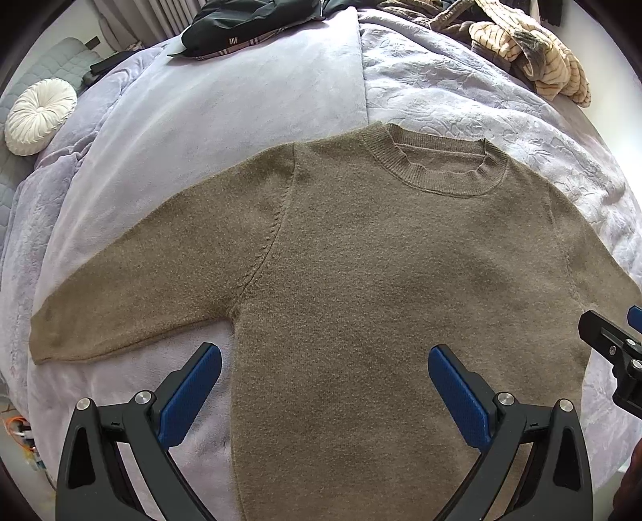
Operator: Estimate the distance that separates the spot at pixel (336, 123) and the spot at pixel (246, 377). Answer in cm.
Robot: I get 25.9 centimeters.
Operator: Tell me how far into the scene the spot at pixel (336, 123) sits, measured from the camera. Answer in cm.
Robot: I'd estimate 23.5 centimeters.
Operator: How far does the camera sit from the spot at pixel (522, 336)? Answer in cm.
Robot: Approximately 16.3 centimeters.
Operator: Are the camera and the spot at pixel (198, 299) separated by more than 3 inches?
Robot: yes
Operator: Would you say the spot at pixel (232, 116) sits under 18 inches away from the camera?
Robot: yes
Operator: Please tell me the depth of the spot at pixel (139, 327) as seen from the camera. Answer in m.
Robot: About 0.179 meters from the camera.
